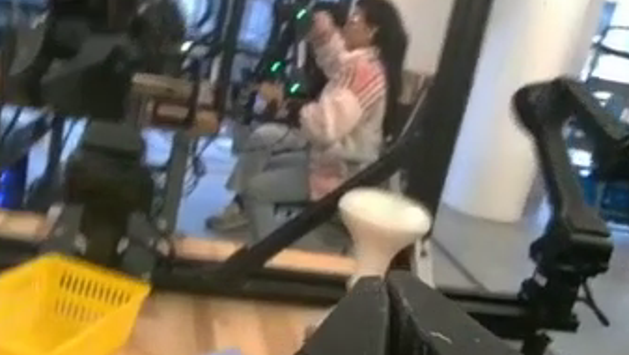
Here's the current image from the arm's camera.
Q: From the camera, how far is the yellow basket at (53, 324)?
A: about 58.0cm
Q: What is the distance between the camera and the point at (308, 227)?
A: about 70.8cm
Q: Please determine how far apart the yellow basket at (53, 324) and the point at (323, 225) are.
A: about 30.3cm
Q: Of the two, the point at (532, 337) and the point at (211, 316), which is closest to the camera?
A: the point at (211, 316)
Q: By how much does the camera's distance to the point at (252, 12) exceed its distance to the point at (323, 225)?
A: about 315.7cm
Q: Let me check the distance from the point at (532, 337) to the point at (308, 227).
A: about 36.1cm
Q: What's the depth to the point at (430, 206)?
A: about 71.3cm
